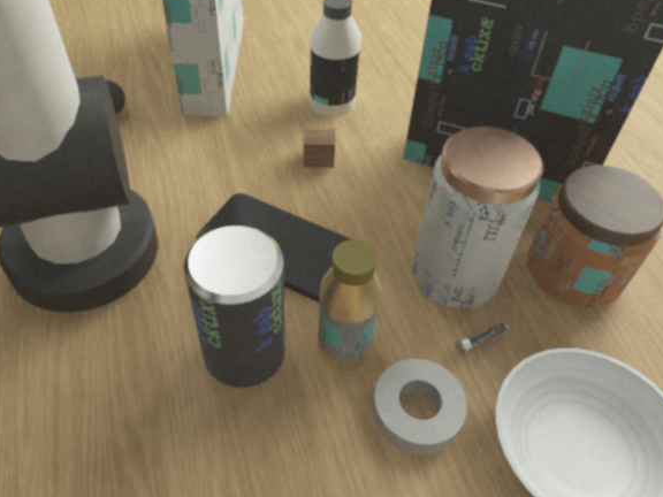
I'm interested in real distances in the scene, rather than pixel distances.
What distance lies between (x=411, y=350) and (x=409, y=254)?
0.102 m

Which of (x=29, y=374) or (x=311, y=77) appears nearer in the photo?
(x=29, y=374)

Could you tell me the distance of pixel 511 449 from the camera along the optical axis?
436 millimetres

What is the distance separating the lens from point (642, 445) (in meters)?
0.453

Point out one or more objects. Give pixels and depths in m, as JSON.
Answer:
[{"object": "jar", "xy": [474, 215], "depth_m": 0.442}, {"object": "bowl", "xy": [597, 443], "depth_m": 0.459}, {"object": "bolt", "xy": [477, 339], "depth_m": 0.503}]

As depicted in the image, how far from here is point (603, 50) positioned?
0.495 m

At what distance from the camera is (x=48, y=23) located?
365mm

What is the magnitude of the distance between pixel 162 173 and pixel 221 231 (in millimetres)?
241

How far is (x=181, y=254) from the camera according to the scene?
55.8cm

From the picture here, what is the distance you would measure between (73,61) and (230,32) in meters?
0.213

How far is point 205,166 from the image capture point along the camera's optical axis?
0.636 metres

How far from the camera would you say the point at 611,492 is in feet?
1.431

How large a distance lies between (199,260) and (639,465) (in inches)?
13.47

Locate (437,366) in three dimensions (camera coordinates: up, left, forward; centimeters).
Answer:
(-9.1, -8.1, 47.6)

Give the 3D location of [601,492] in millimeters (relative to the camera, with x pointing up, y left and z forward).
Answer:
(-170, -187, 436)

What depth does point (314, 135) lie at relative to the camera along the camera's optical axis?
2.055 feet
